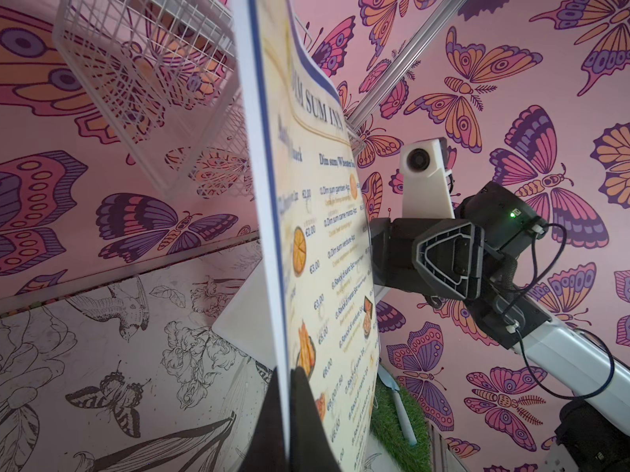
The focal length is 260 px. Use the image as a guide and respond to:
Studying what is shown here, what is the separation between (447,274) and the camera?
24.4 cm

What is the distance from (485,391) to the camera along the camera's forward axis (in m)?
0.741

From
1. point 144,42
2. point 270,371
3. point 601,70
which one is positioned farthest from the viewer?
point 601,70

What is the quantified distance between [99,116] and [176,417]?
0.374 meters

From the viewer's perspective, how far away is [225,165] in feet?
1.582

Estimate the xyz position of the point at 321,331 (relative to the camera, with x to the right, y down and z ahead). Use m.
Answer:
(0.002, 0.043, 0.129)

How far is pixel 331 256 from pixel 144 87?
0.279 meters

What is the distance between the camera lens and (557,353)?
13.84 inches

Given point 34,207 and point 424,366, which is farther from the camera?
point 424,366

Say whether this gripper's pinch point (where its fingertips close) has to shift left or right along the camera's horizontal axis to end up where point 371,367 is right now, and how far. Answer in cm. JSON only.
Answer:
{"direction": "right", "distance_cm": 5.4}

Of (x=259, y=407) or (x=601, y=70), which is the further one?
(x=601, y=70)

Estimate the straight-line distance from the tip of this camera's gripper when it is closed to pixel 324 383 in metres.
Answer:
0.042

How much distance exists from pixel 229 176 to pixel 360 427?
0.457 meters

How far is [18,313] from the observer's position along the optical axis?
302mm

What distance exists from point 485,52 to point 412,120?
197 mm

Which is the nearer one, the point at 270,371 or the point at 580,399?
the point at 580,399

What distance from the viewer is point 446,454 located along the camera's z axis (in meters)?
0.753

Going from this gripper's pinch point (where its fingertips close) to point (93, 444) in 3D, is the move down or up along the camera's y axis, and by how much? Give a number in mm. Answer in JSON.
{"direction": "down", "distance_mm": 175}

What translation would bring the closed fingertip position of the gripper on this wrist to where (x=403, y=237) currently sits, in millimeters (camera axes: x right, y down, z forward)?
(98, -48, 185)

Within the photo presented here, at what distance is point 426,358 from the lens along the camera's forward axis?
0.783m

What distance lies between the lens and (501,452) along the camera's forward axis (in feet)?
2.445

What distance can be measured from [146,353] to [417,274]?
396mm

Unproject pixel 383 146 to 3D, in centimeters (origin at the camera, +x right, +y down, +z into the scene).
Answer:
(18.6, -23.5, 75.4)

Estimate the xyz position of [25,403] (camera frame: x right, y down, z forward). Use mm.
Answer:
(-317, 173, 263)

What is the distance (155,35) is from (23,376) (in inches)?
14.93

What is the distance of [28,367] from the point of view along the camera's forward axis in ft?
0.920

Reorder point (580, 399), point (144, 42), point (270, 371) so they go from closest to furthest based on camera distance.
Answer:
point (144, 42), point (580, 399), point (270, 371)
